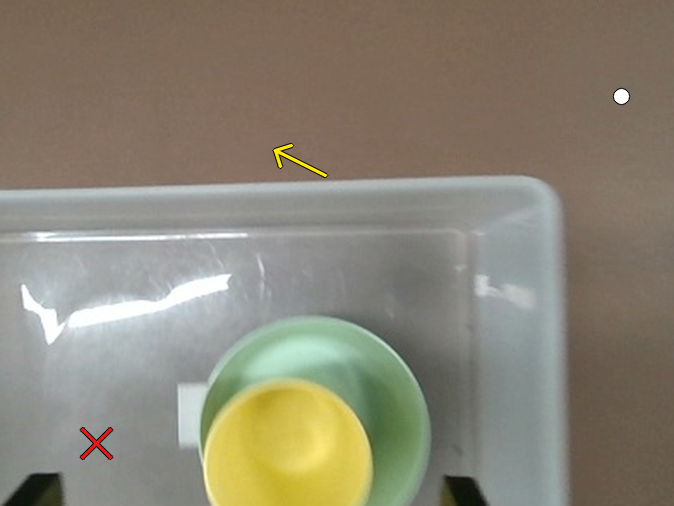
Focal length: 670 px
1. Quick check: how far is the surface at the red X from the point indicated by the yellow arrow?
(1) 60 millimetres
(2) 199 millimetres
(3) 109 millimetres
(2) 199 millimetres
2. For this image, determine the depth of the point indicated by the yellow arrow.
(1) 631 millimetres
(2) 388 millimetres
(2) 388 millimetres
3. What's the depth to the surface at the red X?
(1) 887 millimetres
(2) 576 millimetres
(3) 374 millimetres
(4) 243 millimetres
(3) 374 millimetres
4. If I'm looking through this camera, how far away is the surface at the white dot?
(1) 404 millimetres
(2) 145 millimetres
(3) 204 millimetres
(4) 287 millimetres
(1) 404 millimetres
